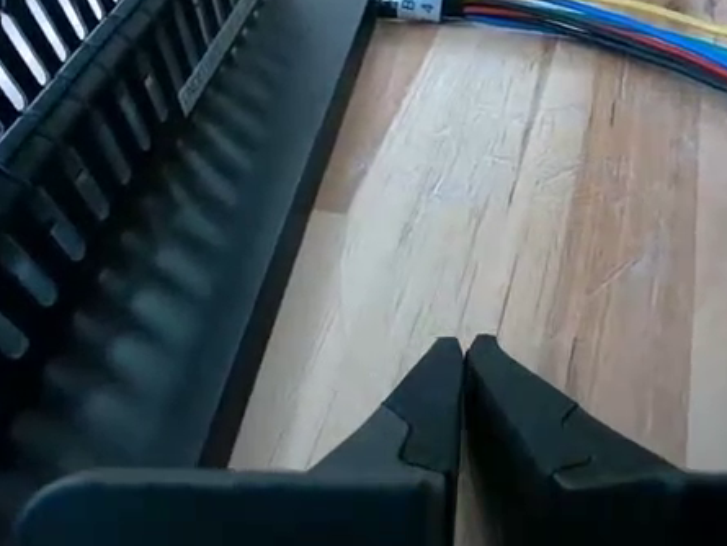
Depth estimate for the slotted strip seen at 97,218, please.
It's roughly 0.151 metres from the lens.

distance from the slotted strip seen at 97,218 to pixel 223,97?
About 0.062 metres, straight-line.

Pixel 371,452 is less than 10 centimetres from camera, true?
yes

